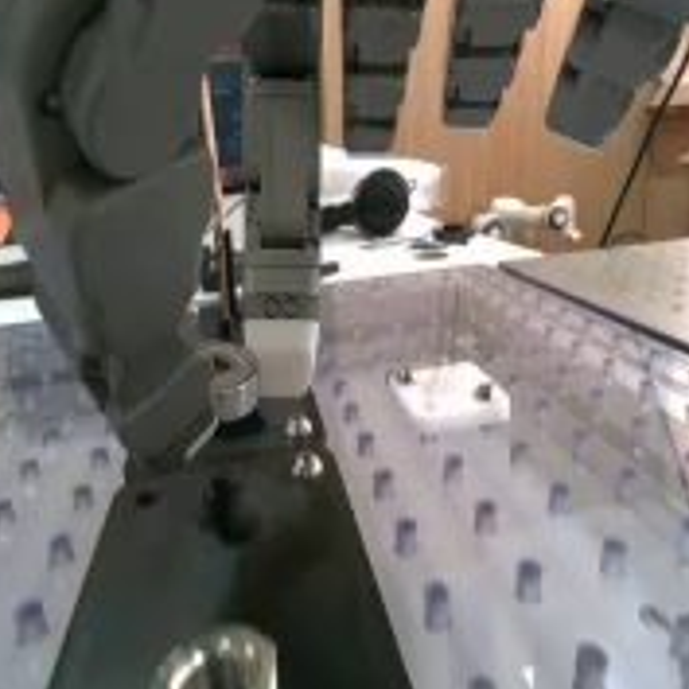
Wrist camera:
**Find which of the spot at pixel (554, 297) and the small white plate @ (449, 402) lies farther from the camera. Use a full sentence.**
Of the spot at pixel (554, 297) and the small white plate @ (449, 402), the one sitting further away is the spot at pixel (554, 297).

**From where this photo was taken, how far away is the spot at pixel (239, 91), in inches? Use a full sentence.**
Measured from the camera, the spot at pixel (239, 91) is 38.3 inches away.

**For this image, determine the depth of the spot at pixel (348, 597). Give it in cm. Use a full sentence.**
From the viewpoint of this photo, the spot at pixel (348, 597) is 13.1 centimetres away.

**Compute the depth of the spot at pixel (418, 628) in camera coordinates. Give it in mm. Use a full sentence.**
The spot at pixel (418, 628) is at a depth of 132 millimetres.

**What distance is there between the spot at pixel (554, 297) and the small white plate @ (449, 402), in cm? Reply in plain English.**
Straight-line distance, the spot at pixel (554, 297) to the small white plate @ (449, 402): 19.0 centimetres.

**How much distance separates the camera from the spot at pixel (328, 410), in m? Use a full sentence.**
The distance between the lens and the spot at pixel (328, 410) is 0.243 metres.

